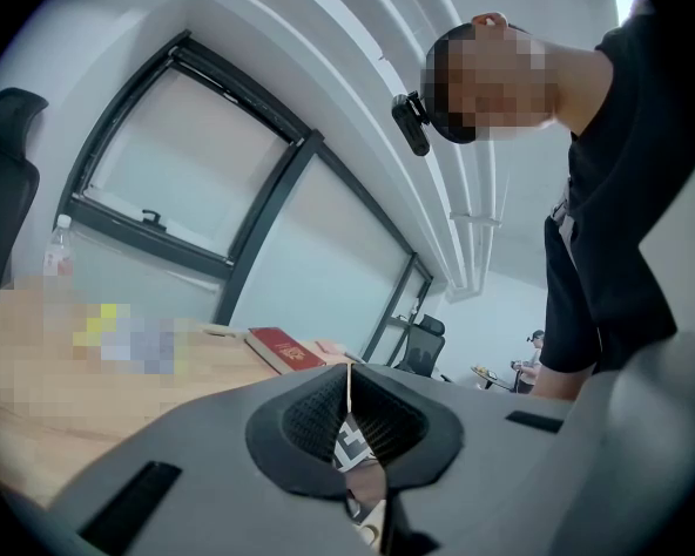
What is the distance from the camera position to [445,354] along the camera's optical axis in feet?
8.640

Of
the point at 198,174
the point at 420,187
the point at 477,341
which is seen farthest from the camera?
the point at 477,341

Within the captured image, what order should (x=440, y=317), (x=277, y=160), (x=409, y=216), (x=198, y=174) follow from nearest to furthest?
(x=198, y=174), (x=277, y=160), (x=409, y=216), (x=440, y=317)

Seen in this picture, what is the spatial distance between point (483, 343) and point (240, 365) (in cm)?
324.3

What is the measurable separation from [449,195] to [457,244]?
2.607ft

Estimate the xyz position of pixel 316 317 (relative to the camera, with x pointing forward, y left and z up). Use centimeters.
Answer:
(142.7, 25.6, -32.5)

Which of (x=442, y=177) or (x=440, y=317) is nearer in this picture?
(x=442, y=177)

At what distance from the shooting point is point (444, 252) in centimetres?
200.1

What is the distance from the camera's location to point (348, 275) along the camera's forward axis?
1.522 m

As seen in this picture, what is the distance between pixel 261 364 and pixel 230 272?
55.0cm

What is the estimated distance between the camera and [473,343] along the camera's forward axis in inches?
96.26

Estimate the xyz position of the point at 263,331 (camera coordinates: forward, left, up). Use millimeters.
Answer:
(639, 327, -209)

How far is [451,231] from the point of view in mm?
1586

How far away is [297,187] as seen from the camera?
0.989 meters

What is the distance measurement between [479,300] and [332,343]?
2.833 meters

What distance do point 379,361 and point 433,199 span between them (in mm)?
2329

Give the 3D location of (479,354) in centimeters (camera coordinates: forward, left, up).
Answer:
(232.8, -211.0, -123.6)

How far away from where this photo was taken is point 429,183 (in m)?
1.135

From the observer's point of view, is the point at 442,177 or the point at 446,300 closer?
the point at 442,177

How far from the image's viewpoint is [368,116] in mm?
746

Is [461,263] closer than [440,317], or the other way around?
[461,263]

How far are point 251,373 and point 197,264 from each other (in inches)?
24.36

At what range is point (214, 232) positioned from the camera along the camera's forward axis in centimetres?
76.3
